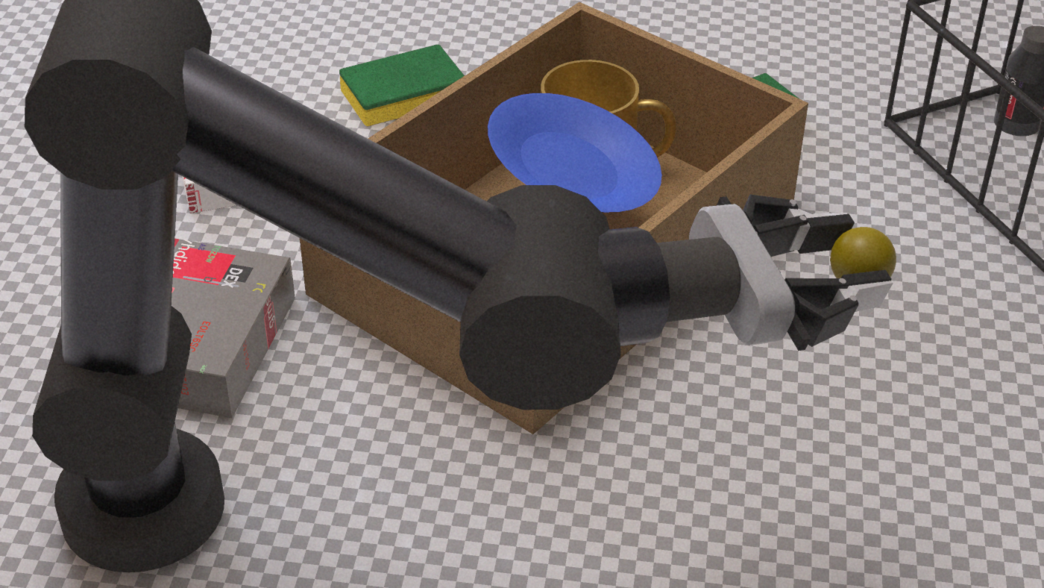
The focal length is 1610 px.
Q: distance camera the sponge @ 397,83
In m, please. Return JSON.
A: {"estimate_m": 1.61}
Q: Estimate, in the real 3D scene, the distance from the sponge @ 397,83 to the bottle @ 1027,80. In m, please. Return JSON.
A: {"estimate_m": 0.62}
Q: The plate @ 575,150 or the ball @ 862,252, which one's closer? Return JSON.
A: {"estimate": "ball"}
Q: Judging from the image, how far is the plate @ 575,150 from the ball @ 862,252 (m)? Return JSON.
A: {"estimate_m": 0.43}
